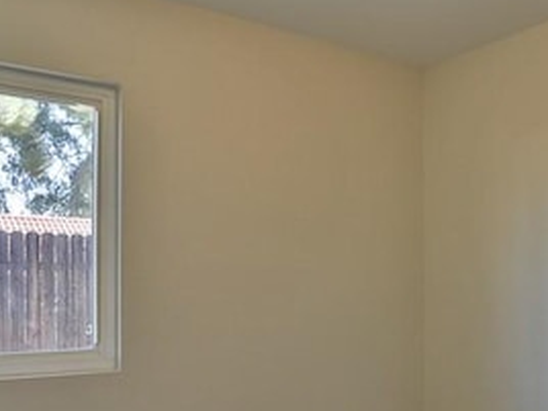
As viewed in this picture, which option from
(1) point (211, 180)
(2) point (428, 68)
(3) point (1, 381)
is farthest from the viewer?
(2) point (428, 68)

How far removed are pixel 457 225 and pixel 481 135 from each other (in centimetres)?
48

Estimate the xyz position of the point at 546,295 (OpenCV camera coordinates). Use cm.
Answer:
(125, 41, 275)

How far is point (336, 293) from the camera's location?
126 inches

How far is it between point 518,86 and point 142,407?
7.34 ft

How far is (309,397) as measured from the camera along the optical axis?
3076 mm

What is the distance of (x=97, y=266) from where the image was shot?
8.98ft

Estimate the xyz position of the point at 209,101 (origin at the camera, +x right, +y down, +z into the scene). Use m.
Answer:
(-0.26, -0.45, 2.98)

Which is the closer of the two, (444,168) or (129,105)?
(129,105)

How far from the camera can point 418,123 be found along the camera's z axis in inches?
140

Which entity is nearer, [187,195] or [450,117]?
[187,195]

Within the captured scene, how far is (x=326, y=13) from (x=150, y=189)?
110 cm

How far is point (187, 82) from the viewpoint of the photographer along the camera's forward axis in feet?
9.64

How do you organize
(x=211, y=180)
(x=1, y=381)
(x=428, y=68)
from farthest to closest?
1. (x=428, y=68)
2. (x=211, y=180)
3. (x=1, y=381)

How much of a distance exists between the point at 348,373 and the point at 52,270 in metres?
1.46

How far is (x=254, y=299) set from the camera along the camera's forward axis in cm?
298

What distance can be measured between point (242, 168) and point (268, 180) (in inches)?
5.5

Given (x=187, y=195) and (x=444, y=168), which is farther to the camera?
(x=444, y=168)

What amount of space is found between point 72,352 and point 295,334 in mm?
983

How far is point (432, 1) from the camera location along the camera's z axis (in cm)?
277

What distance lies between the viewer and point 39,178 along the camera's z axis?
2.70 metres

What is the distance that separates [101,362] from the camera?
8.83 ft

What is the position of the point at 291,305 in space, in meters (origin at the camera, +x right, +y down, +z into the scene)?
(0.09, 0.49, 3.07)
